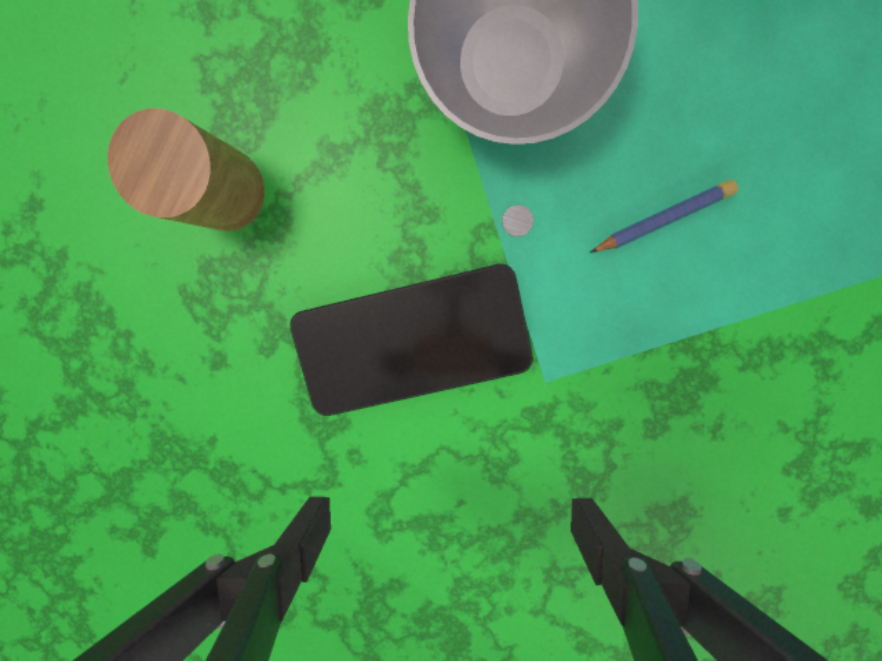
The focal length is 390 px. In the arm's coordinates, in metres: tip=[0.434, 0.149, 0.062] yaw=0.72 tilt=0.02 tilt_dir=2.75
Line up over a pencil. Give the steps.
Pencil: pixel (669, 215)
Spot straight below the gripper: (451, 409)
Gap right in the image ≈ 0.134 m
Gap up in the image ≈ 0.127 m
Image right, in the arm's axes = (cos(yaw), sin(yaw)) = (cos(0.72), sin(0.72)) = (0.752, 0.659)
Image up, in the arm's axes = (-sin(yaw), cos(yaw)) = (-0.659, 0.752)
Move = gap right · image right + gap up · image up = 0.134 · (0.752, 0.659) + 0.127 · (-0.659, 0.752) = (0.017, 0.184) m
Goal = tip + move = (0.434, 0.149) + (0.017, 0.184) = (0.451, 0.333) m
Distance to move = √(0.017² + 0.184²) = 0.185 m
Lined up already (within 0.02 m)? 0.185 ≥ 0.02, so no
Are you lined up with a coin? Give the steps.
Coin: pixel (517, 221)
Spot straight below the gripper: (451, 409)
Gap right in the image ≈ 0.042 m
Gap up in the image ≈ 0.125 m
Image right, in the arm's axes = (cos(yaw), sin(yaw)) = (cos(0.72), sin(0.72)) = (0.752, 0.659)
Image up, in the arm's axes = (-sin(yaw), cos(yaw)) = (-0.659, 0.752)
Move = gap right · image right + gap up · image up = 0.042 · (0.752, 0.659) + 0.125 · (-0.659, 0.752) = (-0.051, 0.122) m
Goal = tip + move = (0.434, 0.149) + (-0.051, 0.122) = (0.383, 0.271) m
Distance to move = √((-0.051)² + 0.122²) = 0.132 m
Lined up (within 0.02 m)? 0.132 ≥ 0.02, so no
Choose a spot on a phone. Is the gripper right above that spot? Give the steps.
Phone: pixel (412, 340)
Spot straight below the gripper: (451, 409)
Gap right in the image ≈ -0.025 m
Gap up in the image ≈ 0.049 m
Image right, in the arm's axes = (cos(yaw), sin(yaw)) = (cos(0.72), sin(0.72)) = (0.752, 0.659)
Image up, in the arm's axes = (-sin(yaw), cos(yaw)) = (-0.659, 0.752)
Move = gap right · image right + gap up · image up = -0.025 · (0.752, 0.659) + 0.049 · (-0.659, 0.752) = (-0.051, 0.020) m
Goal = tip + move = (0.434, 0.149) + (-0.051, 0.020) = (0.383, 0.169) m
Distance to move = √((-0.051)² + 0.020²) = 0.055 m
Lined up (within 0.02 m)? 0.055 ≥ 0.02, so no
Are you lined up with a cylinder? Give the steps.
Cylinder: pixel (183, 172)
Spot straight below the gripper: (451, 409)
Gap right in the image ≈ -0.135 m
Gap up in the image ≈ 0.144 m
Image right, in the arm's axes = (cos(yaw), sin(yaw)) = (cos(0.72), sin(0.72)) = (0.752, 0.659)
Image up, in the arm's axes = (-sin(yaw), cos(yaw)) = (-0.659, 0.752)
Move = gap right · image right + gap up · image up = -0.135 · (0.752, 0.659) + 0.144 · (-0.659, 0.752) = (-0.196, 0.019) m
Goal = tip + move = (0.434, 0.149) + (-0.196, 0.019) = (0.238, 0.168) m
Distance to move = √((-0.196)² + 0.019²) = 0.197 m
Lined up (within 0.02 m)? 0.197 ≥ 0.02, so no
